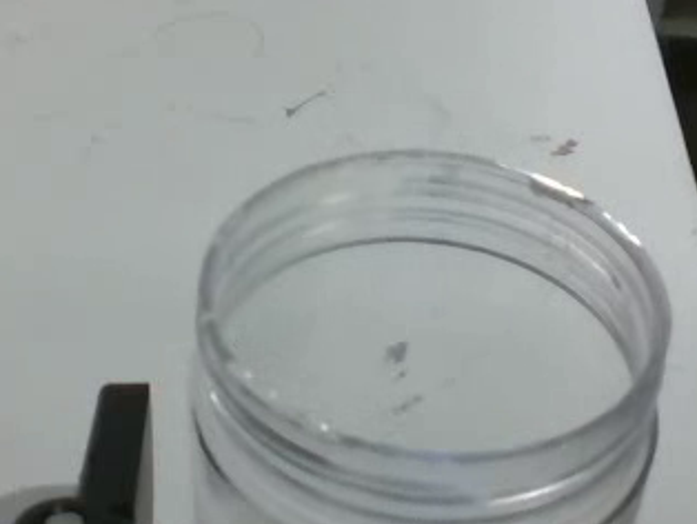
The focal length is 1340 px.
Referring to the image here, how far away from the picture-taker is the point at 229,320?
0.184 meters

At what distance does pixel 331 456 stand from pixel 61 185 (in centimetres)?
34.4

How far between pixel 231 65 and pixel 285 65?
0.072 ft

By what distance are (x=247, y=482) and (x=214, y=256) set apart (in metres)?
0.031

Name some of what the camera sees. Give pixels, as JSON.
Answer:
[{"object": "jar", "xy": [427, 385]}]

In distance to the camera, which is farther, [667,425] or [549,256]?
[667,425]

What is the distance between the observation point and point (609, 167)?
50.4 centimetres

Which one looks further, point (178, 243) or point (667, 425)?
point (178, 243)

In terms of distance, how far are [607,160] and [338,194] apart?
32.7cm

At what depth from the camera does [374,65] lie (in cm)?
55.3

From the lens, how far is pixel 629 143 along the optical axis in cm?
51.7

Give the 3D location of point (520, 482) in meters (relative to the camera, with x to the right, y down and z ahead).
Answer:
(0.020, 0.026, 0.160)

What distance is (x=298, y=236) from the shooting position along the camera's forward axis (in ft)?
0.638

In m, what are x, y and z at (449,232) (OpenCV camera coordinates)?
(0.015, -0.004, 0.200)

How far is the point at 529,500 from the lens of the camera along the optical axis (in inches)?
6.39

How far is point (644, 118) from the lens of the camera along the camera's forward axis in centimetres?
52.9

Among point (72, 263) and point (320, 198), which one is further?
point (72, 263)

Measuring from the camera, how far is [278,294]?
193mm
